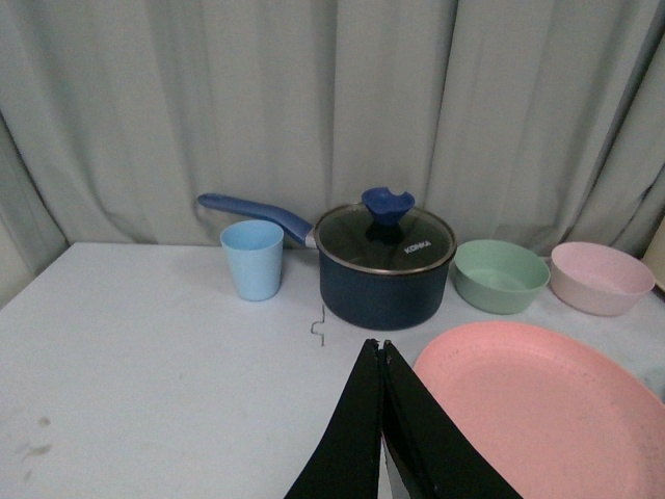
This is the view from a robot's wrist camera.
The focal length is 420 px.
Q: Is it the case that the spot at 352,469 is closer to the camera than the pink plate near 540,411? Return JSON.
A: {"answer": true}
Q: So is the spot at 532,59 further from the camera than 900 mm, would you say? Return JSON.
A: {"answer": false}
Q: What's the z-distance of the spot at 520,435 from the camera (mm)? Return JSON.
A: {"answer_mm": 362}
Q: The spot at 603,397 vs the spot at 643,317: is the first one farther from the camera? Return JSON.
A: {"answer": false}
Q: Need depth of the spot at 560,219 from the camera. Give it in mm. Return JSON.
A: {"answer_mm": 577}
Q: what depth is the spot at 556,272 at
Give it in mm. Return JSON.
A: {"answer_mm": 532}
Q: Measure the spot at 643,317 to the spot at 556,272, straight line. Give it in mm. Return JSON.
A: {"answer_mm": 117}
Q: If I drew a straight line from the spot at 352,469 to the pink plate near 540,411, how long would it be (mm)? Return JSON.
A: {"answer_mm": 391}
